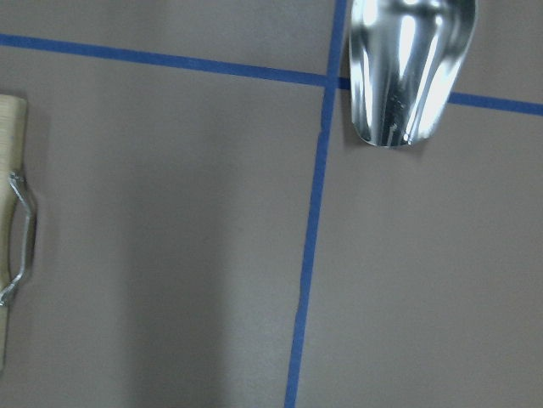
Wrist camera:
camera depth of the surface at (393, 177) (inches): 13.6
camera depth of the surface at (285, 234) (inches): 13.6
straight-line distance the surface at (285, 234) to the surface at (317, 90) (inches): 5.1
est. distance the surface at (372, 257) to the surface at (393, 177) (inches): 2.9
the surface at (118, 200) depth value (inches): 13.6
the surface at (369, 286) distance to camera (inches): 13.7
